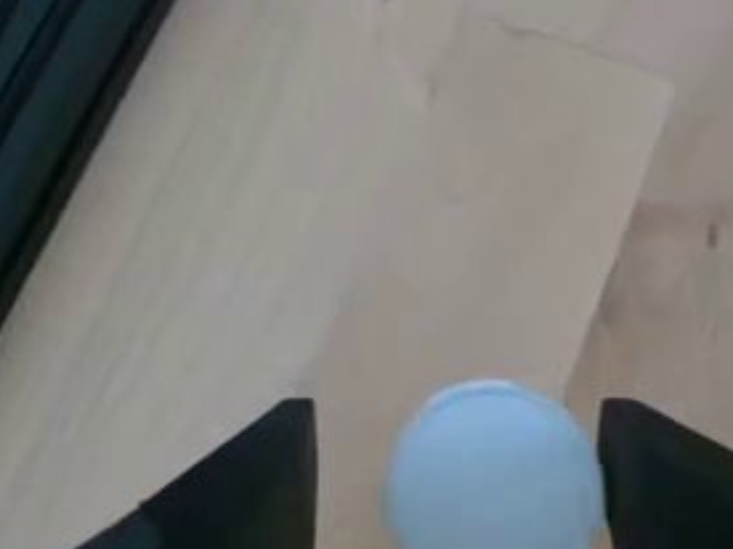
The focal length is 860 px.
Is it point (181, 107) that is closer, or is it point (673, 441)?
point (673, 441)

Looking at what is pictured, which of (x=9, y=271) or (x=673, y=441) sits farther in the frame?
(x=9, y=271)

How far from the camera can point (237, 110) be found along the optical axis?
187 millimetres

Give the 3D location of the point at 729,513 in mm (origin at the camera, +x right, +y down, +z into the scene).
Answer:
(31, 21, 73)

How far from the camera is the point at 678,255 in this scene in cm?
16.6

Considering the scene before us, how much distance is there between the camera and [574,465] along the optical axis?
100 millimetres

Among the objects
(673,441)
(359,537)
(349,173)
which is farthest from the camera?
(349,173)

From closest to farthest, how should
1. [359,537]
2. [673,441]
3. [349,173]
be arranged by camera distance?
[673,441]
[359,537]
[349,173]

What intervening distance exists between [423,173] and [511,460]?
0.288ft

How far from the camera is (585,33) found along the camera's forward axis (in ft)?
0.60

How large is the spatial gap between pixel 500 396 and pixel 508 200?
0.250 feet

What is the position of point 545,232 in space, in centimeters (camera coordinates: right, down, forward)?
(3.6, -0.8, 17.1)

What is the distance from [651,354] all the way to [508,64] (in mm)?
67

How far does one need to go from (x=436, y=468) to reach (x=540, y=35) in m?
0.11

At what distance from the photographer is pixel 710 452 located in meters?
0.09

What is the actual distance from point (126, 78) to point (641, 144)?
0.11m

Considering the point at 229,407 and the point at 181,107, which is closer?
the point at 229,407

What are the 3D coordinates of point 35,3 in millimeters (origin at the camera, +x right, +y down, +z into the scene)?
(-67, -55, 177)

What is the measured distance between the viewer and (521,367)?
164 millimetres

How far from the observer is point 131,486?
167 mm

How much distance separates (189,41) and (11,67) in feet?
0.13

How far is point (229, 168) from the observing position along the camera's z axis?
183 mm

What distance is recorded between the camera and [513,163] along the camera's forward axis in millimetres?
176
